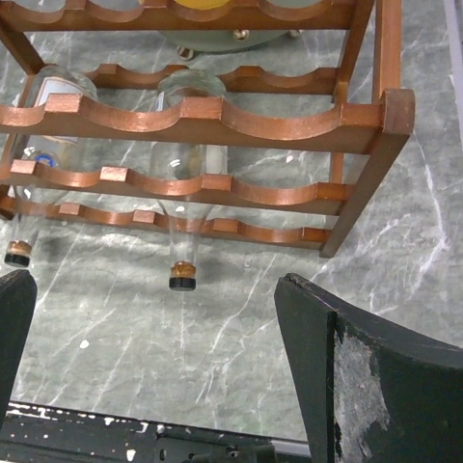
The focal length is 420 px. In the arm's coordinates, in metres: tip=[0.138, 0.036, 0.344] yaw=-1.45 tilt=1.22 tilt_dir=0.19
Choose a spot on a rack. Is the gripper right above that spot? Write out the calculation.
Rack: pixel (366, 130)
Spot straight below the gripper: (223, 347)
Offset right in the image: about 0.105 m
Offset up in the image: about 0.103 m
Image right, in the arm's axes = (cos(yaw), sin(yaw)) = (cos(-1.45), sin(-1.45)) = (0.121, -0.993)
Image up, in the arm's axes = (-sin(yaw), cos(yaw)) = (0.993, 0.121)
Move = offset right * image right + offset up * image up = 0.105 * (0.121, -0.993) + 0.103 * (0.993, 0.121) = (0.115, -0.092) m
Target = tip + move = (0.138, 0.036) + (0.115, -0.092) = (0.253, -0.056) m
Distance to move = sqrt(0.115^2 + (-0.092)^2) = 0.147 m
Lined up (within 0.02 m)? 0.147 >= 0.02, so no
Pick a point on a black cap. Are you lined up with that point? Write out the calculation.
Black cap: pixel (181, 284)
Spot straight below the gripper: (223, 347)
Offset right in the image: about -0.036 m
Offset up in the image: about 0.060 m
Image right, in the arm's axes = (cos(yaw), sin(yaw)) = (cos(-1.45), sin(-1.45)) = (0.121, -0.993)
Image up, in the arm's axes = (-sin(yaw), cos(yaw)) = (0.993, 0.121)
Move = offset right * image right + offset up * image up = -0.036 * (0.121, -0.993) + 0.060 * (0.993, 0.121) = (0.055, 0.043) m
Target = tip + move = (0.138, 0.036) + (0.055, 0.043) = (0.193, 0.079) m
Distance to move = sqrt(0.055^2 + 0.043^2) = 0.070 m
Lined up (within 0.02 m)? 0.070 >= 0.02, so no
